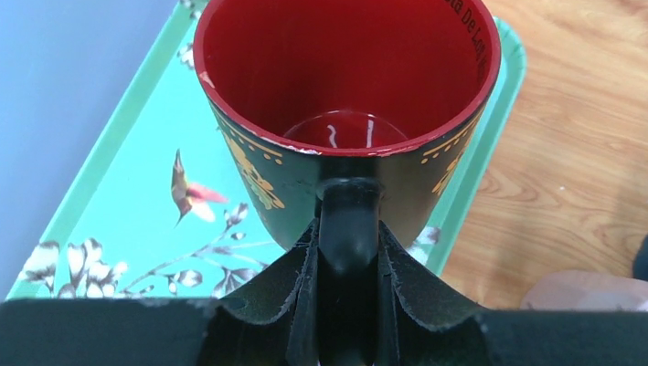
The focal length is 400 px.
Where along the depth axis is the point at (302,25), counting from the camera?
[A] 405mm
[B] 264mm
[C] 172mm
C
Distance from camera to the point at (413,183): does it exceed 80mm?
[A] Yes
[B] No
A
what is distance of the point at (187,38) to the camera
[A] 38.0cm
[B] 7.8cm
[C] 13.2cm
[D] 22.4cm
A
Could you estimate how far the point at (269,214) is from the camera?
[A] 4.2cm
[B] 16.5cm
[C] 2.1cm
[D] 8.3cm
B
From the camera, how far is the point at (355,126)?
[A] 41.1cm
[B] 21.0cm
B
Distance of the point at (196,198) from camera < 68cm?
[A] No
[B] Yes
B
